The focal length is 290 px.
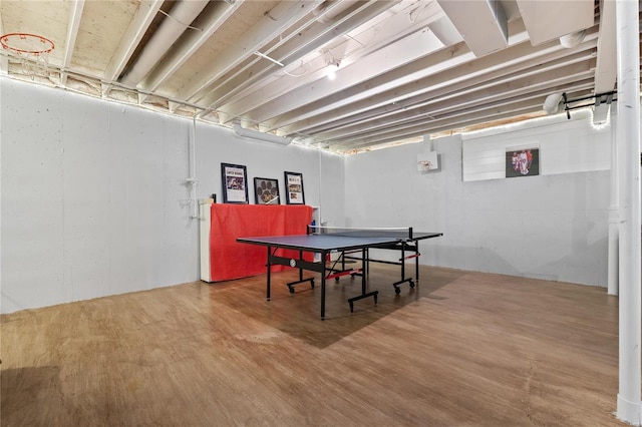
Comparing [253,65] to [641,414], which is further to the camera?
[253,65]

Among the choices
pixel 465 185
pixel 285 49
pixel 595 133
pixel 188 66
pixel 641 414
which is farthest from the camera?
pixel 465 185

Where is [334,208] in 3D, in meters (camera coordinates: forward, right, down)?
(8.18, 0.39, -0.13)

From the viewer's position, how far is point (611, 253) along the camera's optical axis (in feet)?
14.3

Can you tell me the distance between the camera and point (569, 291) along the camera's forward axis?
14.9 feet

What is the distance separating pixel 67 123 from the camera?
4.07 metres

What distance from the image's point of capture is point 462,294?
442cm

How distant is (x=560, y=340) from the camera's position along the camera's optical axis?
281 centimetres

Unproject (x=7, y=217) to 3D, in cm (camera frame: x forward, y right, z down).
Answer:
(363, -398, 4)

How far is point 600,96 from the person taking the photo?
434cm

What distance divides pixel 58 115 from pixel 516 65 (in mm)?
6166

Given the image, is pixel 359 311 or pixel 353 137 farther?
pixel 353 137

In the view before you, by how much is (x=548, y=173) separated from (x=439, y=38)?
3937mm

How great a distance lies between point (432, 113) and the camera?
5.22m

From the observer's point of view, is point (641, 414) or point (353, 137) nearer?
point (641, 414)

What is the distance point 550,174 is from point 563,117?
40.3 inches

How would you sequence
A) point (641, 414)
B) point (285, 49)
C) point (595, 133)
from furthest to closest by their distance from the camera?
point (595, 133), point (285, 49), point (641, 414)

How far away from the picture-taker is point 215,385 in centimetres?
209

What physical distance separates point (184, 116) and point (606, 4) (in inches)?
223

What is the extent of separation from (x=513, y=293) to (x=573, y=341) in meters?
1.77

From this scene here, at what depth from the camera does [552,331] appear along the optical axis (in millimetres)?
3031

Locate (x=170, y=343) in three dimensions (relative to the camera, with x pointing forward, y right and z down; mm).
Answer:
(2773, -1467, 1262)

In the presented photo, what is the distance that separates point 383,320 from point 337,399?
158cm
